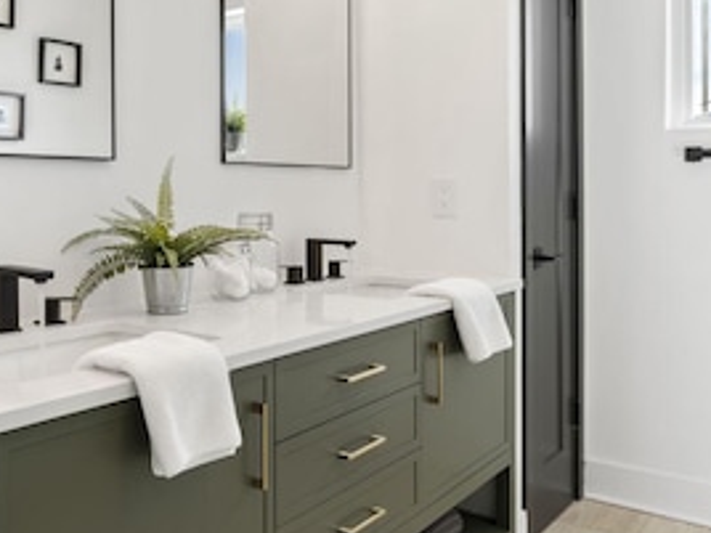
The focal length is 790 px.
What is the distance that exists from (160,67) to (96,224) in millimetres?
443

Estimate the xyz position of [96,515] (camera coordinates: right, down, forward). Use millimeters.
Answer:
(-373, 354, 1125)

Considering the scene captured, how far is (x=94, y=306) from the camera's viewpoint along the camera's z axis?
1.80 metres

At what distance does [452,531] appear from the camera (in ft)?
7.84

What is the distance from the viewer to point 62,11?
1.63 metres

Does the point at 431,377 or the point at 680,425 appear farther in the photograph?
the point at 680,425

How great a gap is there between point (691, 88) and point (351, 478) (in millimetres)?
2040

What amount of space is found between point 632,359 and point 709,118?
35.3 inches

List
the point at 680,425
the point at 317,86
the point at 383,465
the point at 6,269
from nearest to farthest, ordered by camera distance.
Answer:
the point at 6,269 → the point at 383,465 → the point at 317,86 → the point at 680,425

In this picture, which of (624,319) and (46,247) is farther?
(624,319)

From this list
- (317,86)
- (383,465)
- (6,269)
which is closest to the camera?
(6,269)

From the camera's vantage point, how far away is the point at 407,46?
265 centimetres

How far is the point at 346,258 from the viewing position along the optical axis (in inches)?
103

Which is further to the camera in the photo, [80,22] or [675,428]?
[675,428]

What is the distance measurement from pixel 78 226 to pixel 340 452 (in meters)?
0.75

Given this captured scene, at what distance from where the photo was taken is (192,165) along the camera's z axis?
2.03 m

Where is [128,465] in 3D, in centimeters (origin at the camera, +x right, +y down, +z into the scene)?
(-34, 29, 117)

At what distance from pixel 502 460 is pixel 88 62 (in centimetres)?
161

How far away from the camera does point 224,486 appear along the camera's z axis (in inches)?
53.7

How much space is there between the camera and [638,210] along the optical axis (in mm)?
3012

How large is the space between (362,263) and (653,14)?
53.9 inches

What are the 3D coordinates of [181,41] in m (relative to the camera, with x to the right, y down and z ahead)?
(-0.45, -0.58, 1.97)

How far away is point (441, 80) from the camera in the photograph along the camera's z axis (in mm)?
2594
